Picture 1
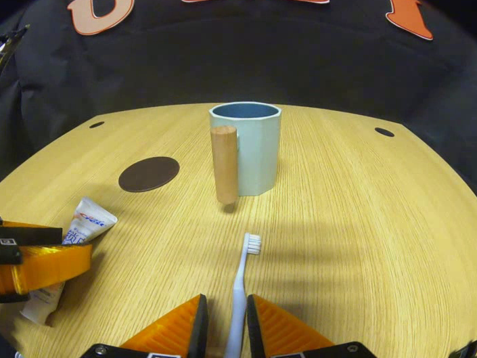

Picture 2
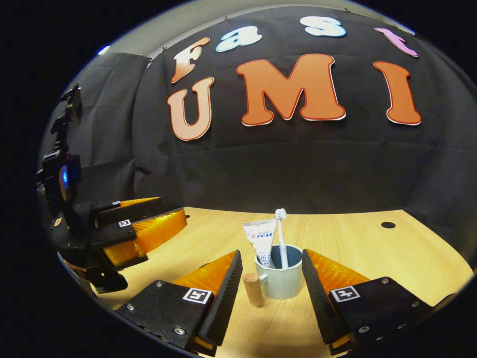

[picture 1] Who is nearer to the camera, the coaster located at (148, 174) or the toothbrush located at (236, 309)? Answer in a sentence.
Between the coaster located at (148, 174) and the toothbrush located at (236, 309), the one closer to the camera is the toothbrush.
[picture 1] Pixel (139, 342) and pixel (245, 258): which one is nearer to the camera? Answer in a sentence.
Pixel (139, 342) and pixel (245, 258) differ in depth, and the closer of them is pixel (139, 342).
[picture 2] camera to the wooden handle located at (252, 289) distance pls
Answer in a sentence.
From the lens, the wooden handle located at (252, 289) is about 15.5 cm away.
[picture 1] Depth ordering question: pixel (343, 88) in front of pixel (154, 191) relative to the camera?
No
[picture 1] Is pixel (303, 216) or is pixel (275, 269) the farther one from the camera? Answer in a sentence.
In terms of distance to the camera, between pixel (303, 216) and pixel (275, 269) the larger belongs to pixel (303, 216).
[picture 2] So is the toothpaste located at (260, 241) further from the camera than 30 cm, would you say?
No
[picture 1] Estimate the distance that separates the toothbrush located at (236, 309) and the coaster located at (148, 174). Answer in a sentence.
Between the toothbrush located at (236, 309) and the coaster located at (148, 174), the distance is 23.4 cm.
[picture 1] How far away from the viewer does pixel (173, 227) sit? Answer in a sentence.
The estimated depth of pixel (173, 227) from the camera is 20.4 cm.
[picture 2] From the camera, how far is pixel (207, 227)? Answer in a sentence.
The camera sees pixel (207, 227) at a depth of 56.1 cm.
